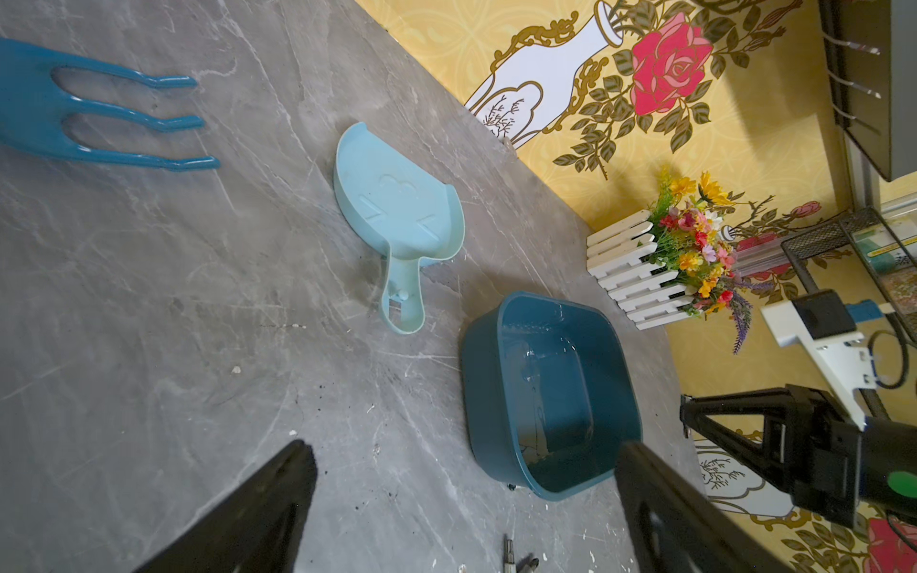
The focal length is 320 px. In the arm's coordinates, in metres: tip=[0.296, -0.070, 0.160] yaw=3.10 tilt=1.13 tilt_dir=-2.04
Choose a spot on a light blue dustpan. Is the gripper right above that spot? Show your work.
Light blue dustpan: pixel (402, 209)
Where the gripper would land: (292, 462)
Error right in the image ≈ 0.056 m
Error up in the image ≈ 0.217 m
Image right, in the arm's axes = (cos(yaw), sin(yaw)) = (cos(3.10), sin(3.10)) = (-0.999, 0.042)
Image up, in the arm's axes = (-sin(yaw), cos(yaw)) = (-0.042, -0.999)
Move = error right × image right + error up × image up = 0.056 × (-0.999, 0.042) + 0.217 × (-0.042, -0.999) = (-0.065, -0.214) m
New position = tip + move = (0.296, -0.070) + (-0.065, -0.214) = (0.231, -0.284) m
Length of the move = √((-0.065)² + (-0.214)²) = 0.224 m
Lined up (within 0.02 m)? 0.224 ≥ 0.02, so no
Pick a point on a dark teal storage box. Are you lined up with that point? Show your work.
Dark teal storage box: pixel (552, 412)
Where the gripper would land: (292, 462)
Error right in the image ≈ 0.285 m
Error up in the image ≈ 0.051 m
Image right, in the arm's axes = (cos(yaw), sin(yaw)) = (cos(3.10), sin(3.10)) = (-0.999, 0.042)
Image up, in the arm's axes = (-sin(yaw), cos(yaw)) = (-0.042, -0.999)
Move = error right × image right + error up × image up = 0.285 × (-0.999, 0.042) + 0.051 × (-0.042, -0.999) = (-0.287, -0.039) m
New position = tip + move = (0.296, -0.070) + (-0.287, -0.039) = (0.009, -0.109) m
Length of the move = √((-0.287)² + (-0.039)²) = 0.290 m
Lined up (within 0.02 m)? 0.290 ≥ 0.02, so no
